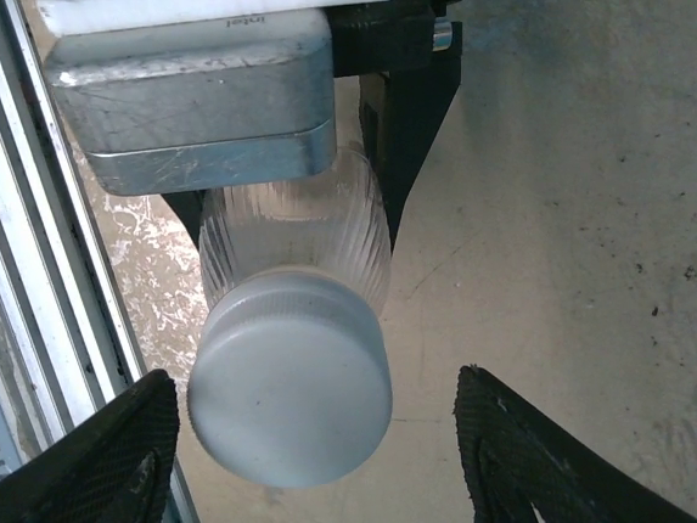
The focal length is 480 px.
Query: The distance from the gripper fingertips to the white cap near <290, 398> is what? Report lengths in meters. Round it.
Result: 0.01 m
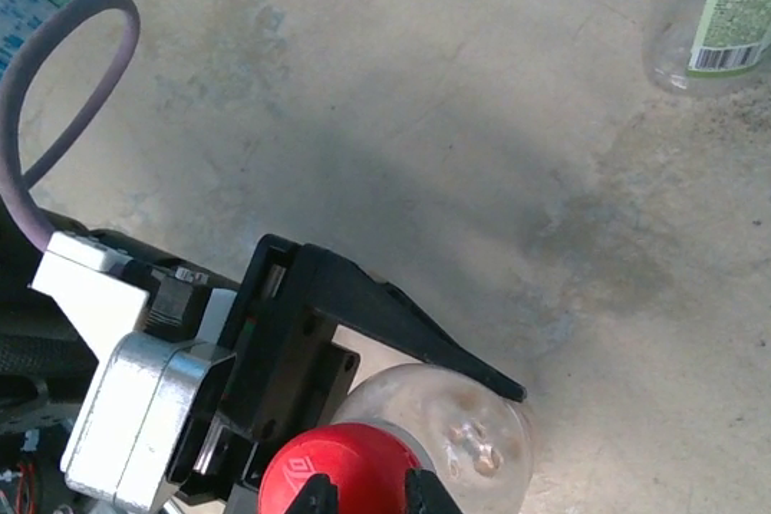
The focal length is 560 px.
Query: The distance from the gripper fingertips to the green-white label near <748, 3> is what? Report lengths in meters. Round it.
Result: 0.27 m
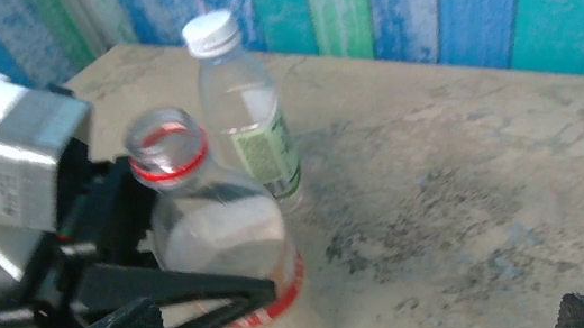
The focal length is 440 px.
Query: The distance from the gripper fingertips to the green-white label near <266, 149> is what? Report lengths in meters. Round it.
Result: 0.30 m
